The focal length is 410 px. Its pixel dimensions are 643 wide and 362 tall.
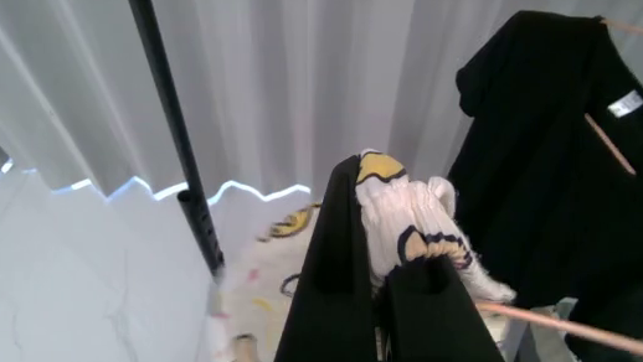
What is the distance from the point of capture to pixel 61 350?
1162 millimetres

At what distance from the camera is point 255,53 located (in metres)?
1.138

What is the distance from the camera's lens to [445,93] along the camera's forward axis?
1.232 meters

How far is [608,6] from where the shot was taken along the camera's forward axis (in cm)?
97.8

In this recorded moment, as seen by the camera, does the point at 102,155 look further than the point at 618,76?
Yes

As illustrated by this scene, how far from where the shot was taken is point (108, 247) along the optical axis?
4.476ft

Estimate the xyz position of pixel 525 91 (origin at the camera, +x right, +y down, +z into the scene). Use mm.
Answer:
(298, -131, 578)

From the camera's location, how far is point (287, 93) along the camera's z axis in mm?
1247

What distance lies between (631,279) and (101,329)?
4.284ft

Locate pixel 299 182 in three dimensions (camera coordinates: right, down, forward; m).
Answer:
(-0.081, 0.007, 1.561)

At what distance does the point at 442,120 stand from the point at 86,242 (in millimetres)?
1257

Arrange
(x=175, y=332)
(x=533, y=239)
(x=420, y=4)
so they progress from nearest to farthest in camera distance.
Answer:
1. (x=533, y=239)
2. (x=420, y=4)
3. (x=175, y=332)

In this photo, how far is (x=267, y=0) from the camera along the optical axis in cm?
101.9

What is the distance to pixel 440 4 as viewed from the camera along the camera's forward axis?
3.280 ft

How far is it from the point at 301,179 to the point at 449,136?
1.842 ft

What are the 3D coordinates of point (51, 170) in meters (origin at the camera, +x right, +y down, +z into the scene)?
(-0.977, -0.038, 1.469)

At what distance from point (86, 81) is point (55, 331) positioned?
0.749m

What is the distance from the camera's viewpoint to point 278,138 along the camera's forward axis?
1393 mm

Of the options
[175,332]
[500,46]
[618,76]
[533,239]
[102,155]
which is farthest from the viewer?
[102,155]

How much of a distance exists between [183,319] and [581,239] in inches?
42.60

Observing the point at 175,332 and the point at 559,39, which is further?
the point at 175,332

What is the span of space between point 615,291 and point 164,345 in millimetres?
1122
